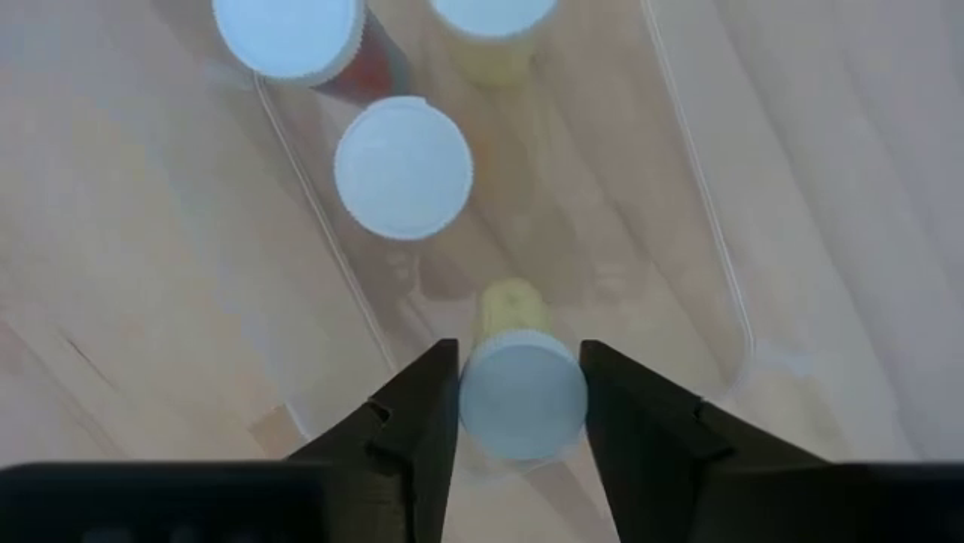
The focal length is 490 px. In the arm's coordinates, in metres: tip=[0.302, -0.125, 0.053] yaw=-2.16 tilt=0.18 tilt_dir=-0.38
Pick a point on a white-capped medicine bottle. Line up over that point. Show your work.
White-capped medicine bottle: at (518, 395)
Where the gripper would land: (525, 357)
Offset right in the image ≈ -0.002 m
Offset up in the image ≈ -0.005 m
Image right, in the arm's axes = (cos(yaw), sin(yaw)) = (cos(-2.16), sin(-2.16)) = (-0.556, -0.831)
Image up, in the arm's axes = (-sin(yaw), cos(yaw)) = (0.831, -0.556)
Move = offset right · image right + offset up · image up = -0.002 · (-0.556, -0.831) + (-0.005) · (0.831, -0.556) = (-0.003, 0.004) m
New position = tip + move = (0.302, -0.125) + (-0.003, 0.004) = (0.299, -0.121) m
Distance to move = √((-0.003)² + 0.004²) = 0.005 m
Lined up to begin with (within 0.02 m)? 0.005 < 0.02, so yes
